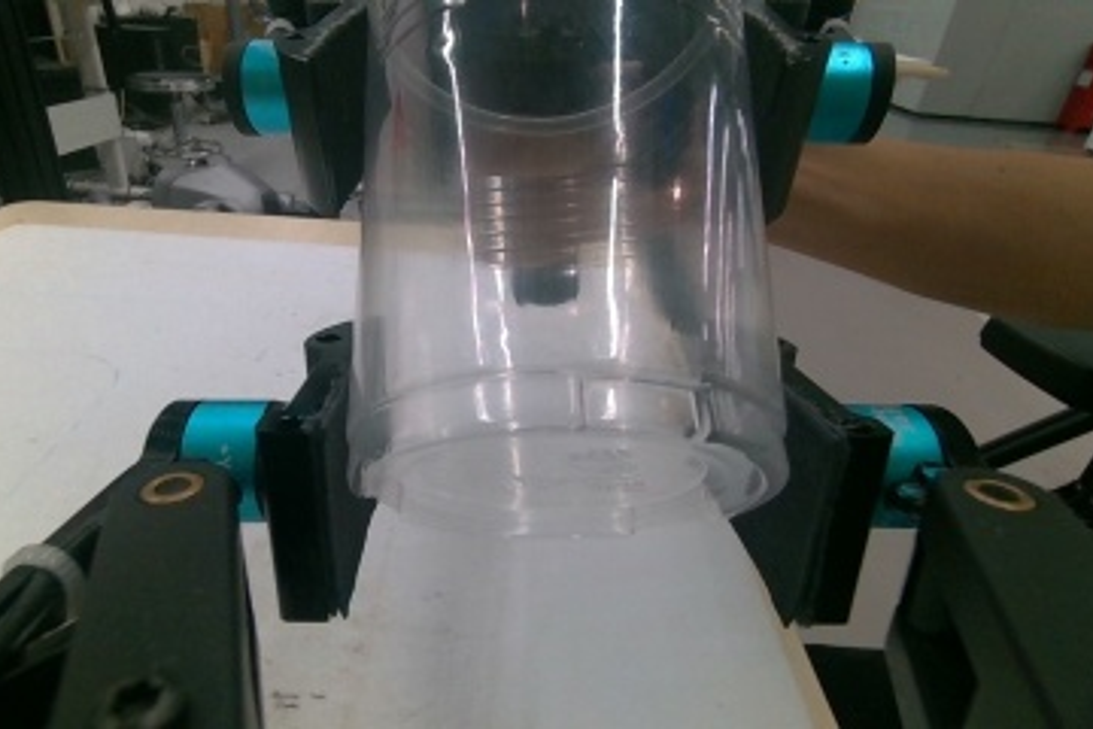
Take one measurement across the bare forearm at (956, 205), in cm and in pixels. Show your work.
True size ≈ 6.4 cm
Edges: (944, 300), (964, 150)
Size in pixels = √((964 - 944)² + (300 - 150)²) = 151 px
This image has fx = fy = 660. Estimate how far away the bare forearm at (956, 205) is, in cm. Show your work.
Depth = focal length · true size / size in pixels = 660 · 6.4 / 151 = 28.0 cm
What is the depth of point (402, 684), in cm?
20.7
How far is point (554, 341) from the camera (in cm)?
7.4
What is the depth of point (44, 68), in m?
2.36
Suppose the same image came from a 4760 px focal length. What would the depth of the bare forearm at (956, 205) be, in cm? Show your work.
Depth = focal length · true size / size in pixels = 4760 · 6.4 / 151 = 201.7 cm
